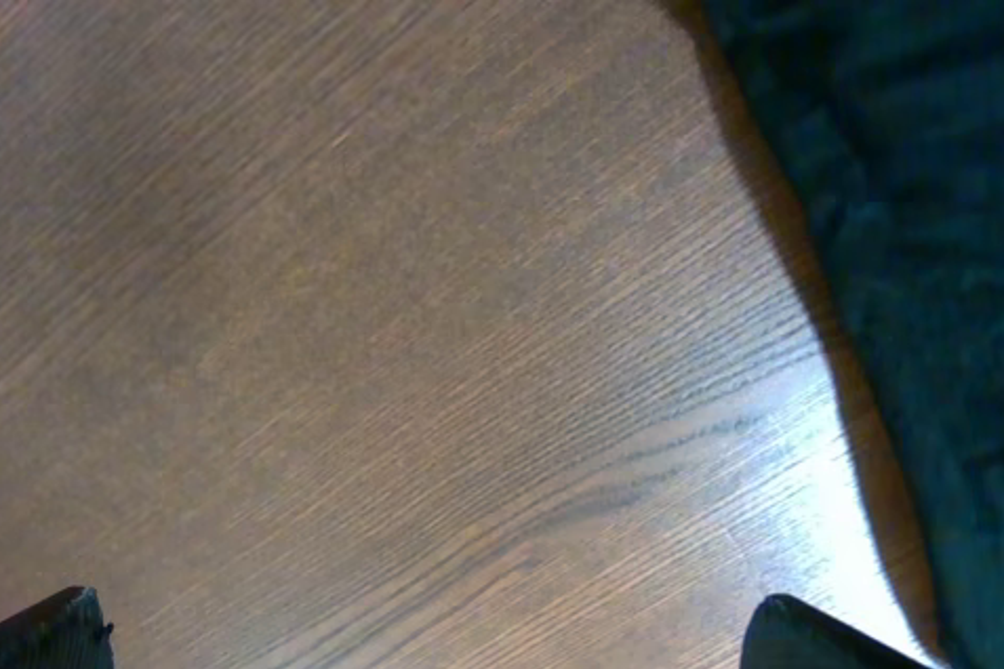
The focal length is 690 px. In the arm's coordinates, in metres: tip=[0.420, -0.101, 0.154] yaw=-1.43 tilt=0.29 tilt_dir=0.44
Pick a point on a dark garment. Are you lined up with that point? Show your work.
Dark garment: pixel (929, 97)
Where the gripper would land: (466, 401)
Error right in the picture ≈ 0.136 m
Error up in the picture ≈ 0.100 m
Picture right, in the arm's axes = (cos(yaw), sin(yaw)) = (cos(-1.43), sin(-1.43)) = (0.140, -0.990)
Picture up, in the arm's axes = (-sin(yaw), cos(yaw)) = (0.990, 0.140)
Move = error right * picture right + error up * picture up = 0.136 * (0.140, -0.990) + 0.100 * (0.990, 0.140) = (0.118, -0.121) m
Goal = tip + move = (0.420, -0.101) + (0.118, -0.121) = (0.538, -0.222) m
Length of the move = sqrt(0.118^2 + (-0.121)^2) = 0.169 m
Lined up (within 0.02 m)? 0.169 >= 0.02, so no
